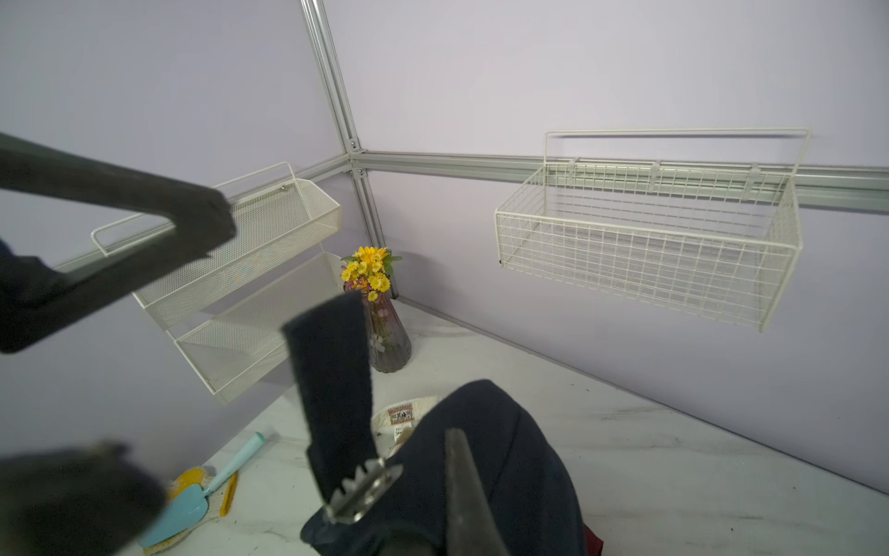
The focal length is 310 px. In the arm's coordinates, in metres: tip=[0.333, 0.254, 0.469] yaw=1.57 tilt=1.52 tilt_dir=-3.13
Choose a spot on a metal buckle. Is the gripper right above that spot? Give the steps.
Metal buckle: pixel (365, 486)
Where the gripper would land: below the picture
Gap right in the picture ~ -0.017 m
Gap up in the picture ~ -0.016 m, ignoring height (the point only appears above the landing spot because of the viewpoint)
Picture right, in the arm's axes = (cos(yaw), sin(yaw)) = (cos(1.57), sin(1.57)) = (0.001, 1.000)
Picture up, in the arm's axes = (-sin(yaw), cos(yaw)) = (-1.000, 0.001)
Move = gap right * picture right + gap up * picture up = -0.017 * (0.001, 1.000) + (-0.016) * (-1.000, 0.001) = (0.016, -0.017) m
New position = tip + move = (0.333, 0.254) + (0.016, -0.017) = (0.349, 0.237) m
Distance to move = sqrt(0.016**2 + (-0.017)**2) = 0.023 m
Lined up (within 0.02 m)? 0.023 >= 0.02, so no
